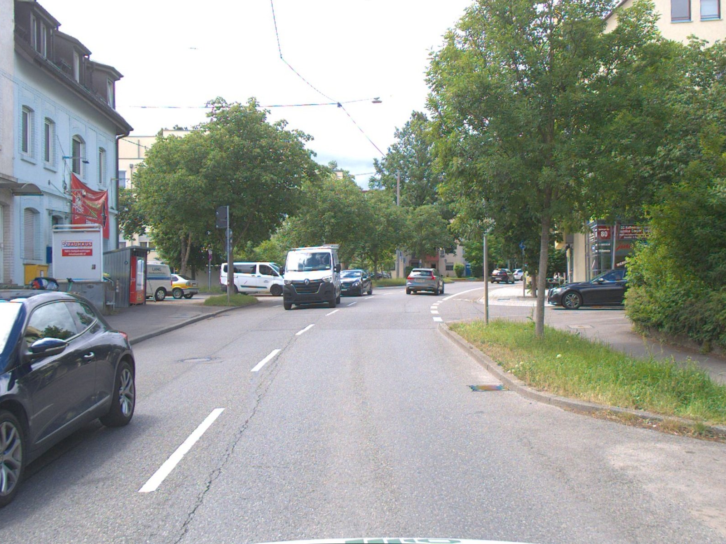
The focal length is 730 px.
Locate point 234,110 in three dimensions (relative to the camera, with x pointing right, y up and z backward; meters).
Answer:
(-5.98, 7.17, -34.15)

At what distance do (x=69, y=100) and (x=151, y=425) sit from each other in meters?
22.1

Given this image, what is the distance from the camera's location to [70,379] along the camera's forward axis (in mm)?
6134

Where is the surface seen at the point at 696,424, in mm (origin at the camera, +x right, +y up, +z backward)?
(3270, -1421, -7188)

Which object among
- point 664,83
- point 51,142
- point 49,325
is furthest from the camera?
point 51,142

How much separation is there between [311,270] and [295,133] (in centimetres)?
867

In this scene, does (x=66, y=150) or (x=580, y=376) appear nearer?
(x=580, y=376)

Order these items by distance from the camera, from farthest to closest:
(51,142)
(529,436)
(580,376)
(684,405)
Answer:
1. (51,142)
2. (580,376)
3. (684,405)
4. (529,436)

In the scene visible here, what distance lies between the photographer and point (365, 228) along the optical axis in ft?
195

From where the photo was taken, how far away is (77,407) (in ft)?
20.3

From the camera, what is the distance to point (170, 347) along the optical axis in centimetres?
1528

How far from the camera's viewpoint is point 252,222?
3839 centimetres

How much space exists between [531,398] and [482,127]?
20.3 ft

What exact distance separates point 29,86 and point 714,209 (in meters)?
20.1

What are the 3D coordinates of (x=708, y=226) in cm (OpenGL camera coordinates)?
(566, 71, -1199)

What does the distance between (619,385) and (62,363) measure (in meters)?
5.82

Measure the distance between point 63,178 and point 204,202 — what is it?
26.6 ft

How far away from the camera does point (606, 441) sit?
659cm

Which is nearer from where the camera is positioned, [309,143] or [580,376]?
[580,376]

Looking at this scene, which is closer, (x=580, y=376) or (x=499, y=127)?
(x=580, y=376)

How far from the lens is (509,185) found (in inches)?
476

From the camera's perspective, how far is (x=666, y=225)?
1364 cm

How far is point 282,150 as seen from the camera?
120ft
